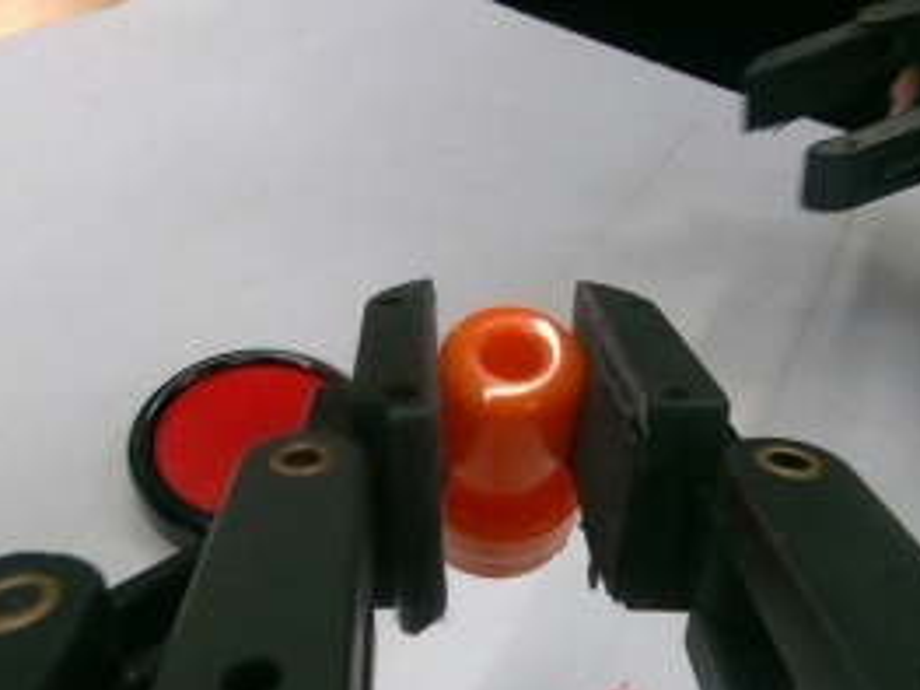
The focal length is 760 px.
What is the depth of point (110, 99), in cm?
33.6
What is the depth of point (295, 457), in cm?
7.8
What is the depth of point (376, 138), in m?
0.350
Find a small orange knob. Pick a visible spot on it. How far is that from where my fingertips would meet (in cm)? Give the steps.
Where the fingertips would meet: pixel (484, 387), depth ≈ 10.8 cm
Small orange knob: pixel (508, 355), depth ≈ 10.2 cm
Ahead = object depth − fingertip depth = 10.2 − 10.8 = -0.6 cm
Right of the fingertips ≈ 0.3 cm
Down from the fingertips ≈ -0.4 cm
Total distance = √(ahead² + right² + down²) = √((-0.6)² + 0.3² + (-0.4)²) = 0.8 cm
